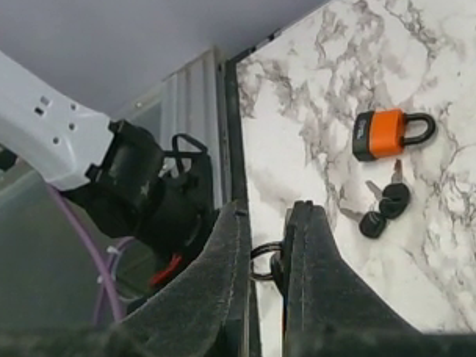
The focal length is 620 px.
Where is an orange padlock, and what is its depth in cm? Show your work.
Pixel: (378, 137)
Edges: (353, 137), (434, 131)
Apparent size = √((434 − 353)² + (137 − 131)²) = 81 px
True size ≈ 7.1 cm
Depth = focal length × true size ÷ apparent size = 620 × 7.1 ÷ 81 = 54.3 cm
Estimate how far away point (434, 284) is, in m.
0.45
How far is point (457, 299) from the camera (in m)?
0.43
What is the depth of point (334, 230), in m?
0.53
